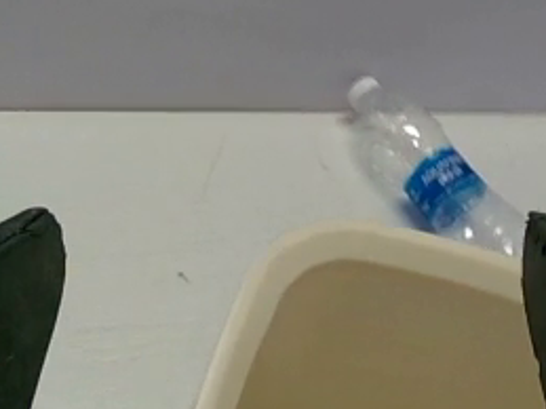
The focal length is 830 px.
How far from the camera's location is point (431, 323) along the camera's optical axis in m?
0.358

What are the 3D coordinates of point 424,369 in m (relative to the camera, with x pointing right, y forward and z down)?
(0.070, 0.384, 0.075)

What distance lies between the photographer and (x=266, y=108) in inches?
29.45

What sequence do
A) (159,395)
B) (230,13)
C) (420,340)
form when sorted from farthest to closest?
(230,13)
(159,395)
(420,340)

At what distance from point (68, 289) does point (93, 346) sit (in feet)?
0.157

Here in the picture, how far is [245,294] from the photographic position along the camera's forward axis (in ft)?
1.020

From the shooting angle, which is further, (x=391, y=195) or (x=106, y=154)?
(x=391, y=195)

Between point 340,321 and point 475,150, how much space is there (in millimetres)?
468

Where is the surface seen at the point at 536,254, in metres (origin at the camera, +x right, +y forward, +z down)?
(0.044, 0.138, 0.008)

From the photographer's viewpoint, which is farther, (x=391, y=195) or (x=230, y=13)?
(x=391, y=195)

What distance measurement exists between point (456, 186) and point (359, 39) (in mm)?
153

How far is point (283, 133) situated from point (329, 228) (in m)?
0.406

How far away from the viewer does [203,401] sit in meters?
0.279

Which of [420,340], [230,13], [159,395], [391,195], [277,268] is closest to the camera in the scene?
[277,268]

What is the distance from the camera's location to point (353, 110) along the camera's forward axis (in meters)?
0.773

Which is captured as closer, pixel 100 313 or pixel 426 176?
pixel 100 313

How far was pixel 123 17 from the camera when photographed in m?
0.635

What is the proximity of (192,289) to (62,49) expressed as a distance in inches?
8.38

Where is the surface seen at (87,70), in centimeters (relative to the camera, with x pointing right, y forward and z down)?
(-14.9, 66.9, -10.8)

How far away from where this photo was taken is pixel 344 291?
0.342 metres

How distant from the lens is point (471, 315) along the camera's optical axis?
35.1 cm

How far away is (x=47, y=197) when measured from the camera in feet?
2.087

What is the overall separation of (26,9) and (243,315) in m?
0.396
